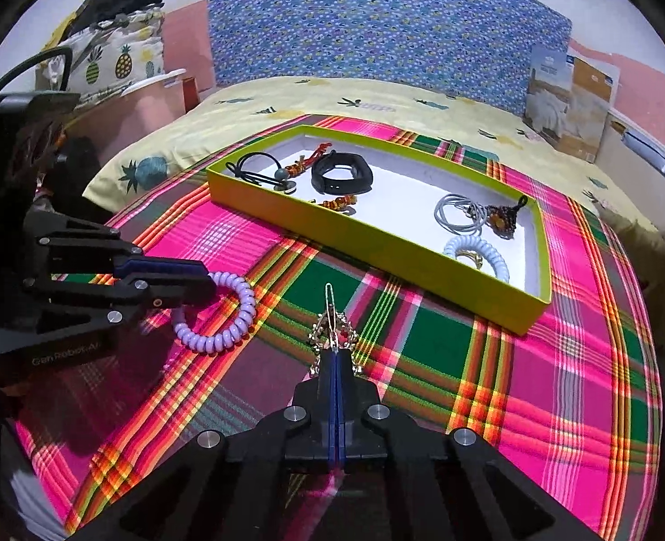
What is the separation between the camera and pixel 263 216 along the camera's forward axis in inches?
8.19

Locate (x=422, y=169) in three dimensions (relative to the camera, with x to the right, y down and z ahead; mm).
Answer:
(93, -106, 264)

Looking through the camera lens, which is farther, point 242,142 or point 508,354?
point 242,142

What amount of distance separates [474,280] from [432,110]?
40.26 inches

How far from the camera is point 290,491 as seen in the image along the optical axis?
88mm

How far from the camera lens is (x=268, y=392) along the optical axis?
0.122 meters

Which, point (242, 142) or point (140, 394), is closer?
point (140, 394)

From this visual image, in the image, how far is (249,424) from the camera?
4.30 inches

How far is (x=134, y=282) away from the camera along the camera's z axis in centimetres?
11.0

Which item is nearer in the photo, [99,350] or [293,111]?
[99,350]

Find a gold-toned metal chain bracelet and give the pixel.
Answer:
[334, 331]

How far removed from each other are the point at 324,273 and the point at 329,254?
0.018 metres

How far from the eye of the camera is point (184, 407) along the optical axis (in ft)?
0.363

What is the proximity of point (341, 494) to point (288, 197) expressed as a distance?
0.173m

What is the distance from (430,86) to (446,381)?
1.505 meters

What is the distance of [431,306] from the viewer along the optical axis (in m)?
0.160

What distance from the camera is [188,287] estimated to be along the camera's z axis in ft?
0.448

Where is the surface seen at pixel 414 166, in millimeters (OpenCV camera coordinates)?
(85, -110, 267)
